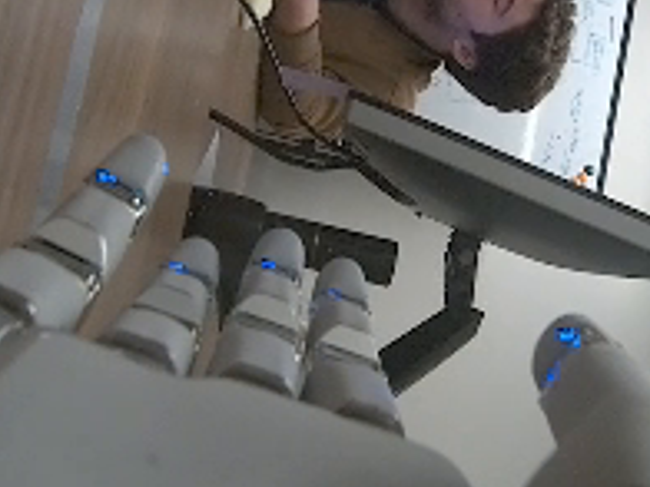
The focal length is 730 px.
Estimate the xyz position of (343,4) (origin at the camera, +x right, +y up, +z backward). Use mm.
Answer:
(40, 408, -1329)

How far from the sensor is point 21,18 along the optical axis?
0.211m

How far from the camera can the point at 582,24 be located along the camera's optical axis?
2052mm

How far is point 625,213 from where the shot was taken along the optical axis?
1.928 feet

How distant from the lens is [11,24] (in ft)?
0.671

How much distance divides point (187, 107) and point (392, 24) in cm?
96.3

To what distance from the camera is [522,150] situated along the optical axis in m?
2.059

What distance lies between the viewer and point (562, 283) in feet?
8.015

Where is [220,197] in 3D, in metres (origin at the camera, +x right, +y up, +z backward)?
(-0.078, 0.035, -0.583)

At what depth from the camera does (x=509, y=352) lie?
2442 millimetres

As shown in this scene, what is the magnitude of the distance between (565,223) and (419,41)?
809 millimetres

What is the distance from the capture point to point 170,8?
0.364m

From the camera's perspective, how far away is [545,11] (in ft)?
4.026

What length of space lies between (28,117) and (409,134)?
0.395m

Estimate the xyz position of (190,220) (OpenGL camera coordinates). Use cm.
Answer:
(-9.8, 1.8, -56.7)
